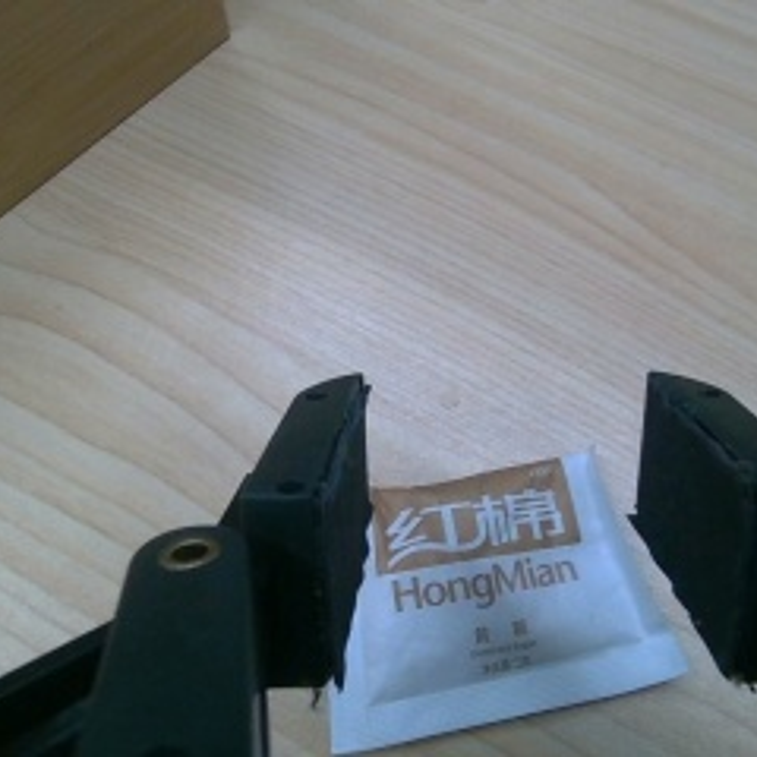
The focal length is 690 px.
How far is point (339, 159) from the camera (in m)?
0.200
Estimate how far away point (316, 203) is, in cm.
19.0
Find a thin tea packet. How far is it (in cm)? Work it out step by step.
Location: (509, 622)
Edge pixels: (458, 481), (511, 718)
Size in pixels = √((511 − 458)² + (718 − 481)²) = 243 px
Real size ≈ 4.6 cm
Distance = focal length × real size / size in pixels = 690 × 4.6 / 243 = 13.1 cm
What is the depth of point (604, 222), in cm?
19.3
